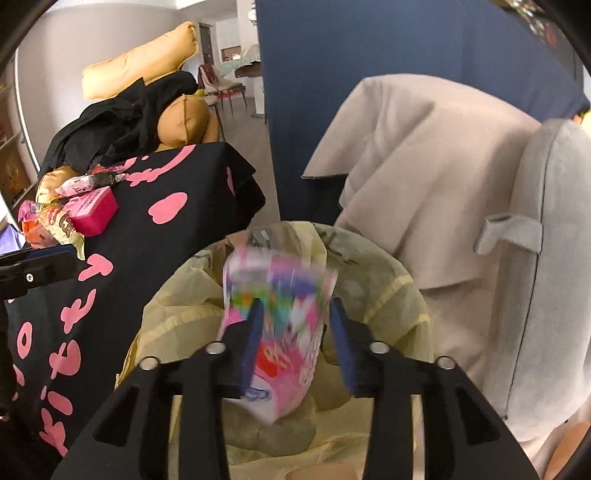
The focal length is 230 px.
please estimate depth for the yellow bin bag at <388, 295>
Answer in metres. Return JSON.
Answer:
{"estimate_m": 0.193}
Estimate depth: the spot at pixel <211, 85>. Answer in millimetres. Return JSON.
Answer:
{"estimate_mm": 2576}
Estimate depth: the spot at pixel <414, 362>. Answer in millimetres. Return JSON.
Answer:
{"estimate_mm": 68}
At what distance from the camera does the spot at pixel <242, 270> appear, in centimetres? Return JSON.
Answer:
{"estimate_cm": 12.8}
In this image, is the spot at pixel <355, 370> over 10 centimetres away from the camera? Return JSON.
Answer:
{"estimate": false}
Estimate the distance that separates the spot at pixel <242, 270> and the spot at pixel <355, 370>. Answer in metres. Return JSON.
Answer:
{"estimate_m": 0.083}
